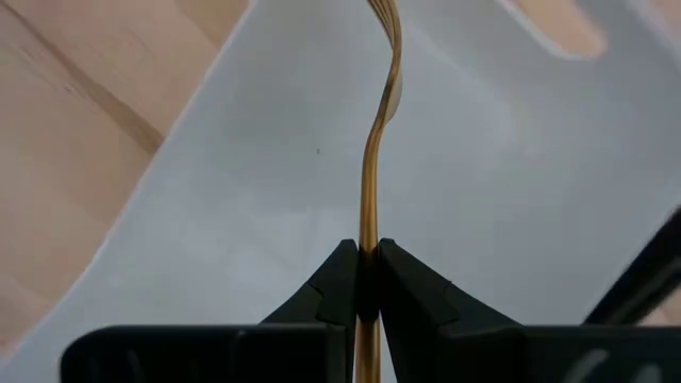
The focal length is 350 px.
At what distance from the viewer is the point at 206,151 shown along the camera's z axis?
6.31 inches

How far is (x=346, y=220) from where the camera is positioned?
7.05 inches

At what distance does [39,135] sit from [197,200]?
70 mm

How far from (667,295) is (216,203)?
28.2cm

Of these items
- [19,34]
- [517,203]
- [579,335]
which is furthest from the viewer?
[517,203]

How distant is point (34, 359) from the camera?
6.56 inches

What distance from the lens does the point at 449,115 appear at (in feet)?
0.58

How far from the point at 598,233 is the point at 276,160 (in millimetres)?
199

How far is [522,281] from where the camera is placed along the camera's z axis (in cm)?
20.8

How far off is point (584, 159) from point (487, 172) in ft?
0.20

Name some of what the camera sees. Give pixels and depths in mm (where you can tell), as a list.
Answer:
- thin gold utensil (375, 149)
- white tray (266, 182): 168 mm

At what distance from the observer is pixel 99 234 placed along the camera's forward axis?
0.526 ft

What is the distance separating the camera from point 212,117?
158mm

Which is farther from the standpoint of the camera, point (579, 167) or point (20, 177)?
point (579, 167)

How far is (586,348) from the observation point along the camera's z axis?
1.43 inches

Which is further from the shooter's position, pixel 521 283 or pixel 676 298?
pixel 676 298

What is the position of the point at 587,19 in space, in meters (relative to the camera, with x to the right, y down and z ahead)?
(0.132, -0.092, 0.181)

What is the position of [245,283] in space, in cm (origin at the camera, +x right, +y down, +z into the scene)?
(-4.7, 4.6, 17.7)
